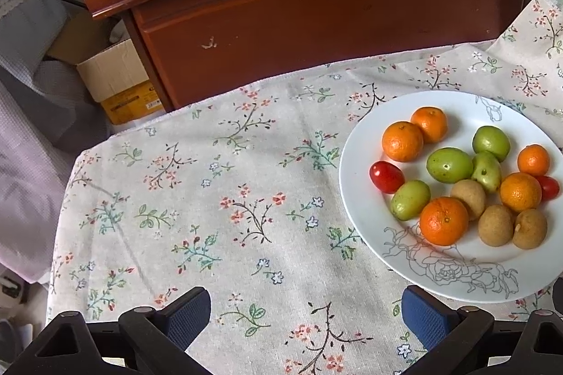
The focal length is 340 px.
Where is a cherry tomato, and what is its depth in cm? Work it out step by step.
Location: (385, 175)
Opposite edges: (374, 164), (398, 188)
Size in pixels = √((398 - 374)² + (188 - 164)²) = 34 px
True size ≈ 2.5 cm
Distance from the camera = focal length · true size / size in pixels = 340 · 2.5 / 34 = 25.0 cm
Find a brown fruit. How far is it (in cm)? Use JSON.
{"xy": [531, 226], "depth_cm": 19.4}
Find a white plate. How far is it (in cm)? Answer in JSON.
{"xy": [473, 271], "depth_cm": 20.3}
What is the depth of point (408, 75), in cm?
33.8
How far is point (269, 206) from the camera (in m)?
0.262
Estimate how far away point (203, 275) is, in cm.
23.8
